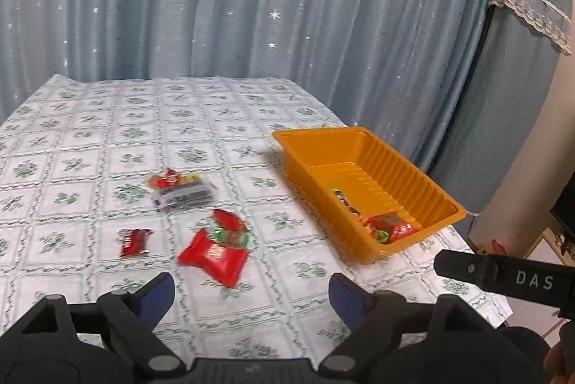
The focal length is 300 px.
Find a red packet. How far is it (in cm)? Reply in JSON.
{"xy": [223, 263], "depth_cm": 32.0}
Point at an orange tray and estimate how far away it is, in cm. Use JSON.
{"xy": [377, 179], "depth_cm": 52.6}
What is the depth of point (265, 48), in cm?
88.2
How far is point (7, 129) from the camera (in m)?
0.497
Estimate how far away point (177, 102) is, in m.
0.676
